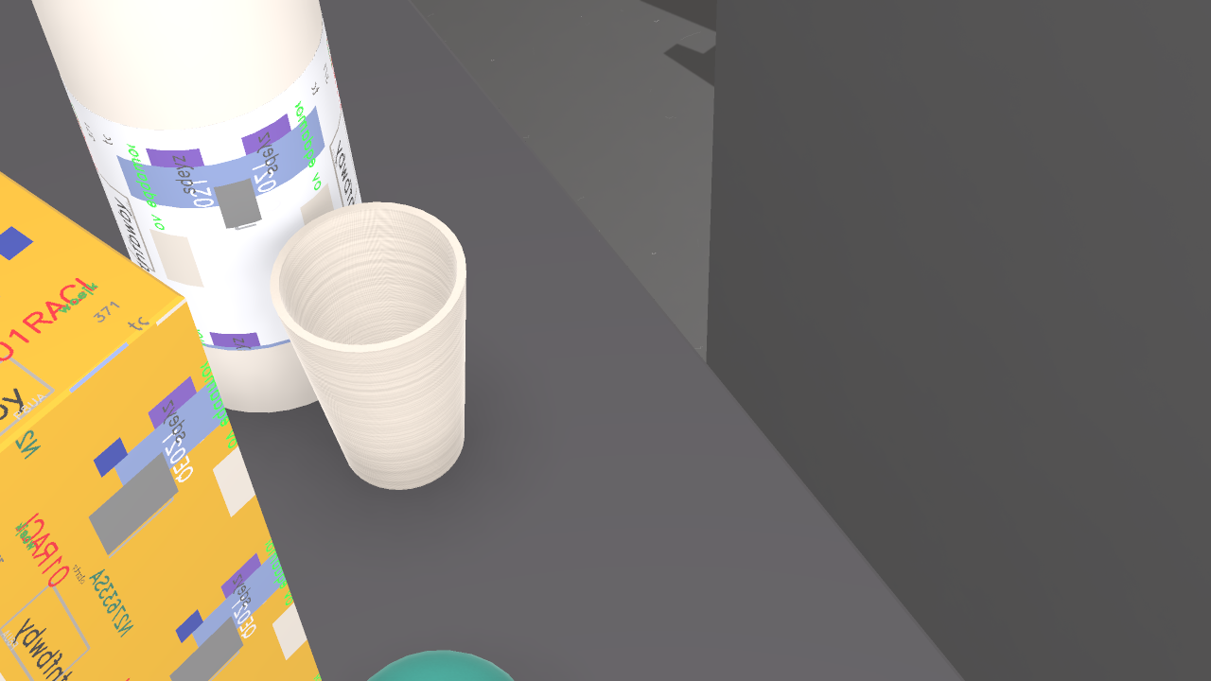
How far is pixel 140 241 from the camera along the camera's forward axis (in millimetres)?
592

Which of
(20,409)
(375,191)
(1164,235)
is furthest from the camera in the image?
(1164,235)

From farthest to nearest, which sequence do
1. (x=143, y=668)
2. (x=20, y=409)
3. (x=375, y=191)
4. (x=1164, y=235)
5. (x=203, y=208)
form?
(x=1164, y=235) > (x=375, y=191) > (x=203, y=208) > (x=143, y=668) > (x=20, y=409)

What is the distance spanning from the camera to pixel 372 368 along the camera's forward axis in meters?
0.560

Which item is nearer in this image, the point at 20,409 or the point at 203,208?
the point at 20,409

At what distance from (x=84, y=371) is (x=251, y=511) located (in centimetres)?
7.3

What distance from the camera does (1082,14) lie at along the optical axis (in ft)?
2.971

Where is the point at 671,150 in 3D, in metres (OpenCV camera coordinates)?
(0.074, -0.215, 1.909)

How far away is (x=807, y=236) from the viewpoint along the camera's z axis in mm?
1321

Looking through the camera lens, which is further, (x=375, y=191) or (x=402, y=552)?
(x=375, y=191)

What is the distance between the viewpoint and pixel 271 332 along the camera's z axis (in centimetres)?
62.1

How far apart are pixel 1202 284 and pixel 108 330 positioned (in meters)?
0.743

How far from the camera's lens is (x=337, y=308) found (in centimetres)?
61.5

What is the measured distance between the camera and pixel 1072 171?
38.42 inches

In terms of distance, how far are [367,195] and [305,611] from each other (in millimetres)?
202

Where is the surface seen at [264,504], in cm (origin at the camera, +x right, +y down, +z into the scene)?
(-12.8, 6.2, 63.3)

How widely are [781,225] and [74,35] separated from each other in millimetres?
893

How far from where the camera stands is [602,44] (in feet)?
6.629

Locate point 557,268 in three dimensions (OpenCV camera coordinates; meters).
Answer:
(-0.020, -0.030, 0.700)

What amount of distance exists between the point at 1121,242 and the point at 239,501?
72.1cm

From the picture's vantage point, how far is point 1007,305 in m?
1.103

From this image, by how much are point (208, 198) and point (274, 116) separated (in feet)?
0.124

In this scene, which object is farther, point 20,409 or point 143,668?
point 143,668
